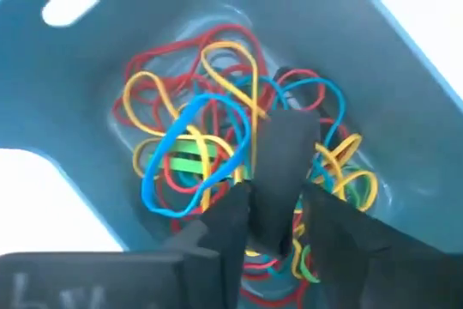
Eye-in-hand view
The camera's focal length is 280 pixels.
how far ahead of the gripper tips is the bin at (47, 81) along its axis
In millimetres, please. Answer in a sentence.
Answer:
Along where the gripper points, the separation between its tips and the bin at (47, 81) is 33 millimetres.
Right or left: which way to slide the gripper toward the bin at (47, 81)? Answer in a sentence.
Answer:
Aligning the TCP with the bin at (47, 81) requires a shift to the left.
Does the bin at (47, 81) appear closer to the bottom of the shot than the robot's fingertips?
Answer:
No.
